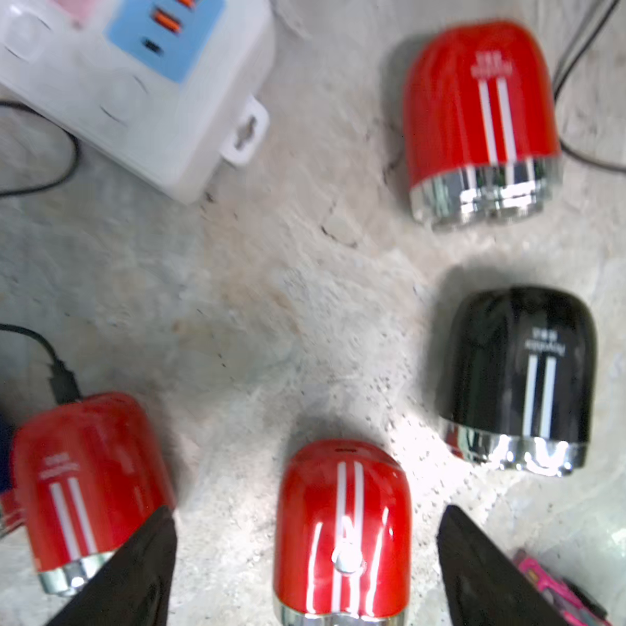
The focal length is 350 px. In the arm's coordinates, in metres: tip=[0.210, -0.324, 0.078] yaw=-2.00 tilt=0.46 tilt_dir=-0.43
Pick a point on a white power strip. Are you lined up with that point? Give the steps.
White power strip: at (168, 127)
Going straight down, the gripper lands at: (306, 442)
Offset right in the picture ~ -0.051 m
Offset up in the picture ~ 0.118 m
Picture right, in the arm's axes = (cos(yaw), sin(yaw)) = (cos(-2.00), sin(-2.00)) = (-0.416, -0.909)
Picture up, in the arm's axes = (-sin(yaw), cos(yaw)) = (0.909, -0.416)
Move = offset right * picture right + offset up * picture up = -0.051 * (-0.416, -0.909) + 0.118 * (0.909, -0.416) = (0.128, -0.003) m
Goal = tip + move = (0.210, -0.324) + (0.128, -0.003) = (0.338, -0.327) m
Length of the move = sqrt(0.128**2 + (-0.003)**2) = 0.128 m
Lined up (within 0.02 m)? 0.128 >= 0.02, so no
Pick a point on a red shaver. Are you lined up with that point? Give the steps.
Red shaver: at (345, 516)
Going straight down, the gripper lands at: (306, 442)
Offset right in the picture ~ 0.015 m
Offset up in the picture ~ -0.021 m
Picture right, in the arm's axes = (cos(yaw), sin(yaw)) = (cos(-2.00), sin(-2.00)) = (-0.416, -0.909)
Picture up, in the arm's axes = (-sin(yaw), cos(yaw)) = (0.909, -0.416)
Move = offset right * picture right + offset up * picture up = 0.015 * (-0.416, -0.909) + (-0.021) * (0.909, -0.416) = (-0.025, -0.005) m
Goal = tip + move = (0.210, -0.324) + (-0.025, -0.005) = (0.185, -0.329) m
Length of the move = sqrt((-0.025)**2 + (-0.005)**2) = 0.025 m
Lined up (within 0.02 m)? 0.025 >= 0.02, so no
